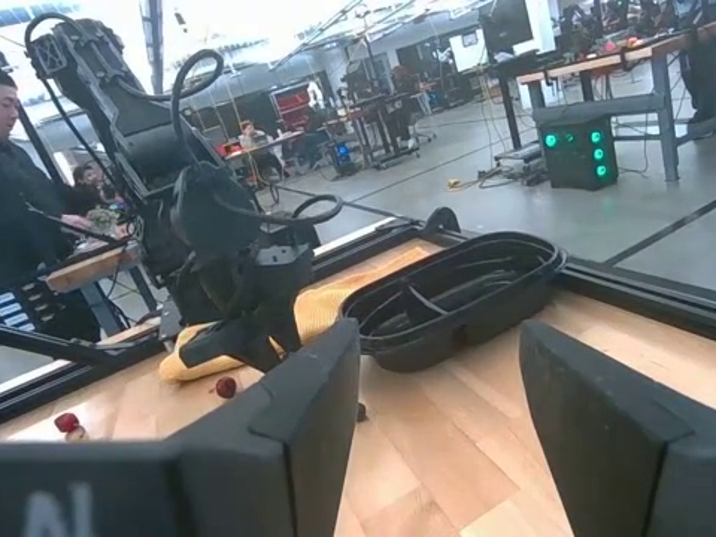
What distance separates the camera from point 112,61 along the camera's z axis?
547 millimetres

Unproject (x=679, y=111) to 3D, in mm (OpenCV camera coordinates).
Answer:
(2273, -1113, 3187)

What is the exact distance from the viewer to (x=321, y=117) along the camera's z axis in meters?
4.847

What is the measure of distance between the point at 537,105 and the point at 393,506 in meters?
3.649

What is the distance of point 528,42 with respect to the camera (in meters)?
3.224

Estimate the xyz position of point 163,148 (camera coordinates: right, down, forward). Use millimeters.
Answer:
(-182, -113, 470)

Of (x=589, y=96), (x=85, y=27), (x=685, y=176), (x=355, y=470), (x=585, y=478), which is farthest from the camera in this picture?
(x=589, y=96)

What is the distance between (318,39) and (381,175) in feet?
4.683

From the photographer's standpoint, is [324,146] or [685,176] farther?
[324,146]

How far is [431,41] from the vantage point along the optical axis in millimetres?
4618

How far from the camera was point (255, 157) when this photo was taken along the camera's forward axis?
4.850m

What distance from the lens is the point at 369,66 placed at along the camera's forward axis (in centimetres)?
472.8

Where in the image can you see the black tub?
[455, 305]

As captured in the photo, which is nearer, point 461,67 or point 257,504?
point 257,504

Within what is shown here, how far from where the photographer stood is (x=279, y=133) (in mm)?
4833

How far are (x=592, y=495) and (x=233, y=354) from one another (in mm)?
401

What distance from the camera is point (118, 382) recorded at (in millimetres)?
667

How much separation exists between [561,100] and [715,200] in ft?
4.790
